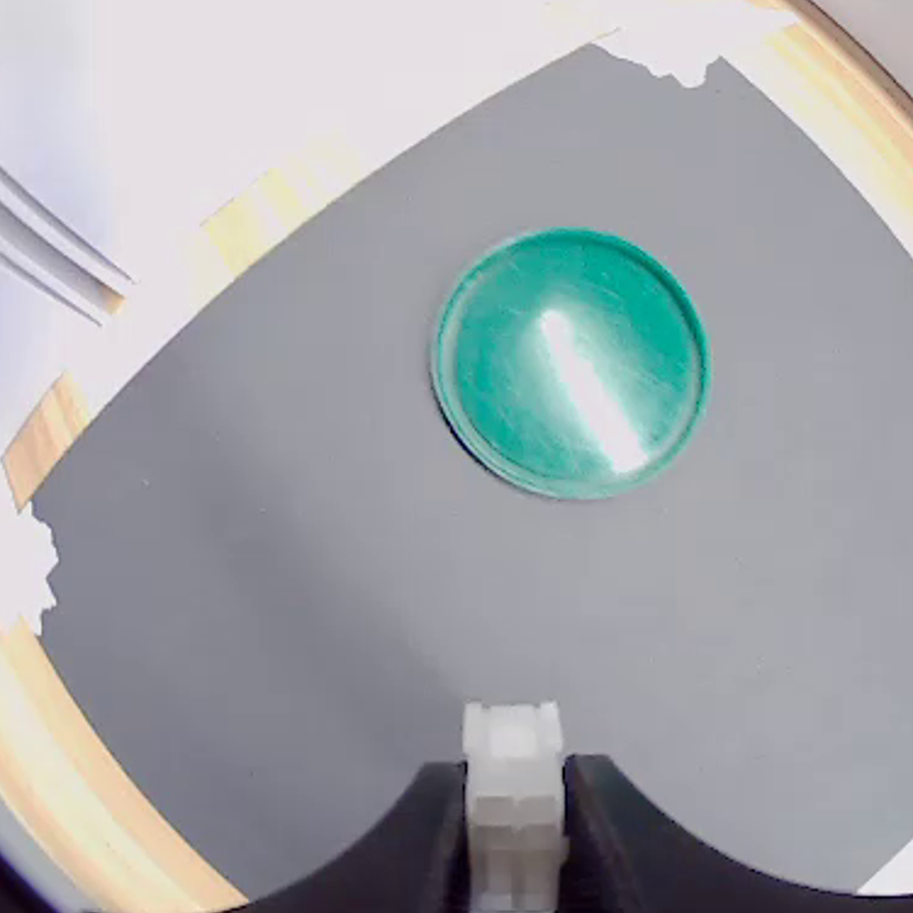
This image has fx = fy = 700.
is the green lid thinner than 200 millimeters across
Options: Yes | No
Yes
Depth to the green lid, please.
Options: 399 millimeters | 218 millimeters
218 millimeters
